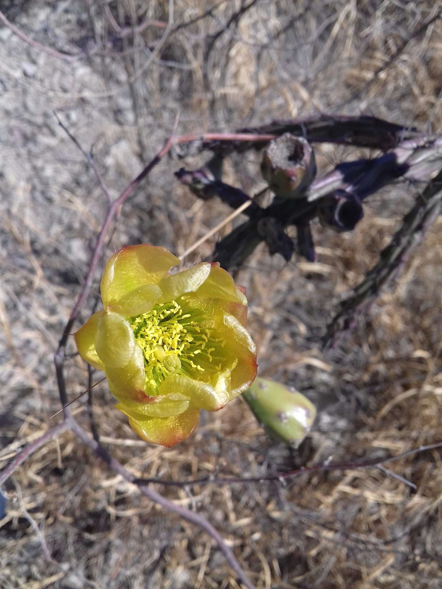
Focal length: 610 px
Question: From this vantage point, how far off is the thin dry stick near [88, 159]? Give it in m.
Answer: 0.19m.

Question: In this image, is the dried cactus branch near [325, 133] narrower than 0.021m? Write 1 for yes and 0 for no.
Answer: 1

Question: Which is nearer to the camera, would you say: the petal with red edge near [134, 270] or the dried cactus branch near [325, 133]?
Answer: The petal with red edge.

